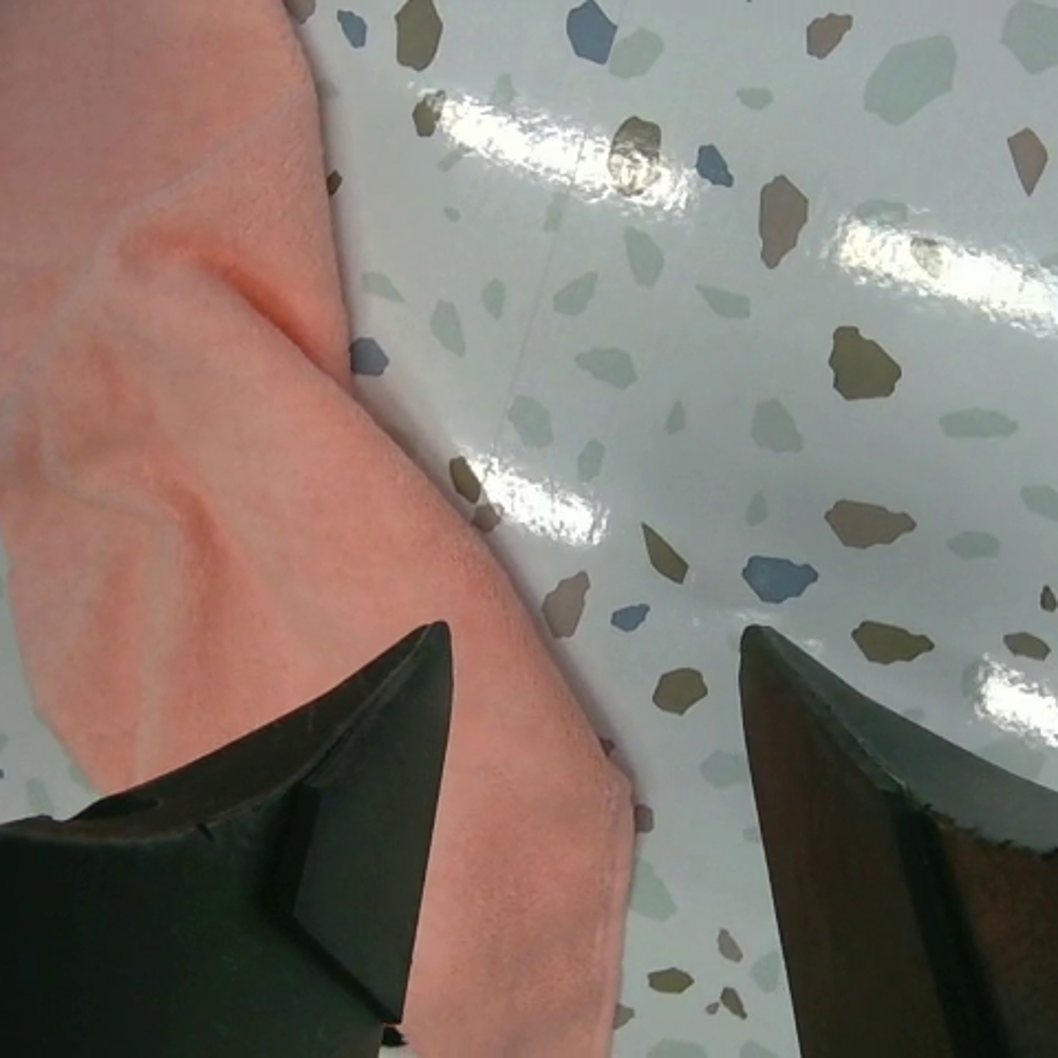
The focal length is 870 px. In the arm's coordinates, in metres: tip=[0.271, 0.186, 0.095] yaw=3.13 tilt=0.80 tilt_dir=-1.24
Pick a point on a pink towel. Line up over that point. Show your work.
Pink towel: pixel (219, 534)
Going straight down, the gripper lands at: (705, 568)
Gap right in the picture ≈ -0.157 m
Gap up in the picture ≈ 0.004 m
Picture right, in the arm's axes = (cos(yaw), sin(yaw)) = (cos(3.13), sin(3.13)) = (-1.000, 0.012)
Picture up, in the arm's axes = (-sin(yaw), cos(yaw)) = (-0.012, -1.000)
Move = gap right · picture right + gap up · picture up = -0.157 · (-1.000, 0.012) + 0.004 · (-0.012, -1.000) = (0.157, -0.006) m
New position = tip + move = (0.271, 0.186) + (0.157, -0.006) = (0.428, 0.180) m
Distance to move = √(0.157² + (-0.006)²) = 0.157 m
Already lined up (within 0.02 m)? 0.157 ≥ 0.02, so no
